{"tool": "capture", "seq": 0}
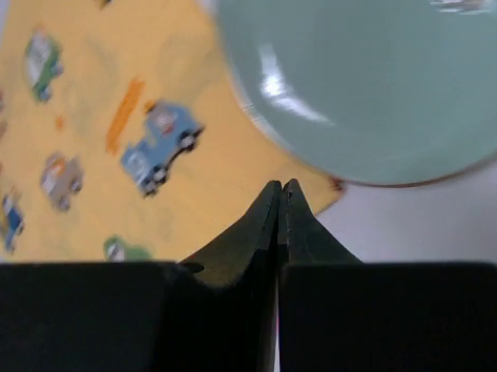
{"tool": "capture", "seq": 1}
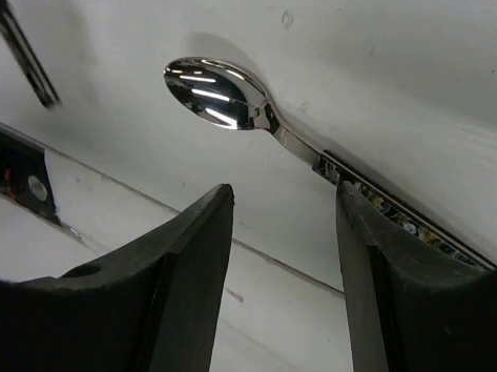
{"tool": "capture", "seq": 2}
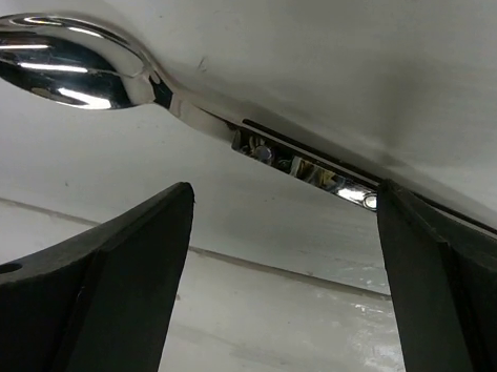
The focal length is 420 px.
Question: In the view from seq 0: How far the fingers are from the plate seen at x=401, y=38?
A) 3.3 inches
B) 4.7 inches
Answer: B

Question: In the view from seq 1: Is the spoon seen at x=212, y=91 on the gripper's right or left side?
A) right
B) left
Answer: B

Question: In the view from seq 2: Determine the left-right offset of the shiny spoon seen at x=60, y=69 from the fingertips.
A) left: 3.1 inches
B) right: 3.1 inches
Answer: A

